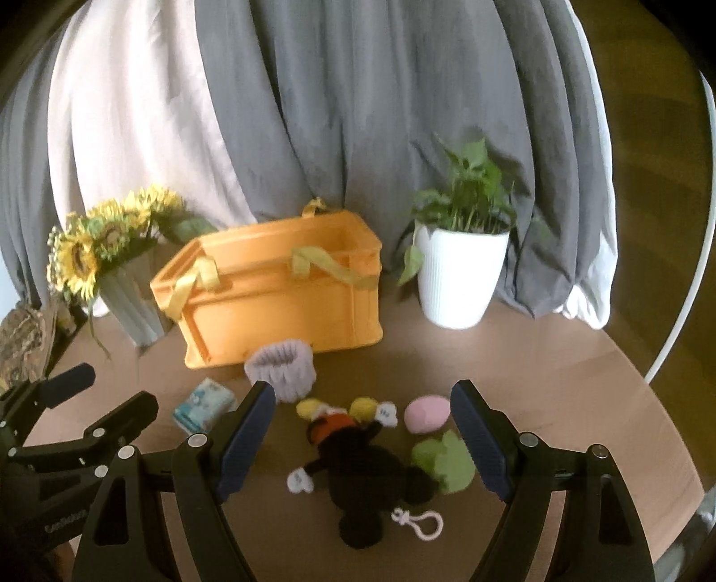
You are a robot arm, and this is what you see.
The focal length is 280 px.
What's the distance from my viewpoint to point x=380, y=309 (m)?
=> Somewhere near 0.454 m.
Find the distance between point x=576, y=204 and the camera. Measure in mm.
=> Around 286 mm.
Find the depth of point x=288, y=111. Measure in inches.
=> 13.5 in.
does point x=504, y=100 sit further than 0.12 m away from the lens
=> yes
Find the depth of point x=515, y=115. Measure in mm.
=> Roughly 288 mm from the viewpoint.
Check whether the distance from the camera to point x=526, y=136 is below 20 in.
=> yes
